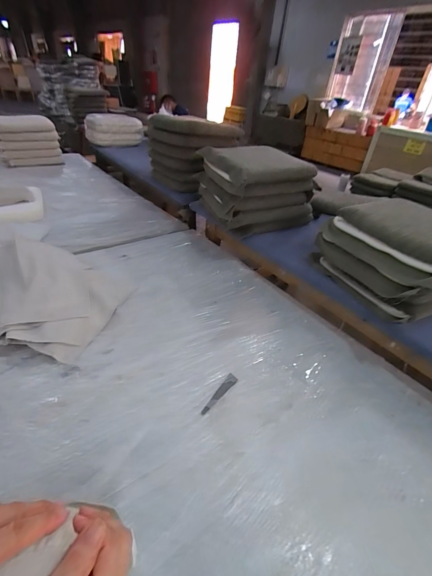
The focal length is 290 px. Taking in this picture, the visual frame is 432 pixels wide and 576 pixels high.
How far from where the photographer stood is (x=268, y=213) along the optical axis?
137.9cm

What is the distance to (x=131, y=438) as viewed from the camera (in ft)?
2.365

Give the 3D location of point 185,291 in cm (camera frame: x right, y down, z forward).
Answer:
(-12.6, 1.2, 124.0)

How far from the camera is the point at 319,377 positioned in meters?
0.901

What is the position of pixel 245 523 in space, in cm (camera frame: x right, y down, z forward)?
(5.9, 47.8, 59.6)

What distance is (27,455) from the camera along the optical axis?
0.668 meters

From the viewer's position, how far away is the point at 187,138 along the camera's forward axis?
1601mm

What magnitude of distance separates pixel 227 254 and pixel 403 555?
123.2 cm

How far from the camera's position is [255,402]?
0.820 m

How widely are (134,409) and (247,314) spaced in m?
0.530

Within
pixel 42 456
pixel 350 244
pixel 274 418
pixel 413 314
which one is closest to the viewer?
pixel 42 456

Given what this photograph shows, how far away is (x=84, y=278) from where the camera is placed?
1144 millimetres

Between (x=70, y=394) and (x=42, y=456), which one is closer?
(x=42, y=456)

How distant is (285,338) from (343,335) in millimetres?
228

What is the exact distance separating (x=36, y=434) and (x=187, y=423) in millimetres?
364

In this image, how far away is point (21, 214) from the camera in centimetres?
172.8

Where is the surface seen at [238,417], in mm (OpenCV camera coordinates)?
(60, 343, 780)

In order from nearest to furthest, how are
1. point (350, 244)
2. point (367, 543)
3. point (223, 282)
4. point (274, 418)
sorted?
point (367, 543) → point (274, 418) → point (350, 244) → point (223, 282)

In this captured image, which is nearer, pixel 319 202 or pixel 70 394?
pixel 70 394

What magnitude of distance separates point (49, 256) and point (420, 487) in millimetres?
1396

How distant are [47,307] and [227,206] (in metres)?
0.810

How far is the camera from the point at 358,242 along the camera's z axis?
1.022m

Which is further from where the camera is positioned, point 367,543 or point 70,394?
point 70,394
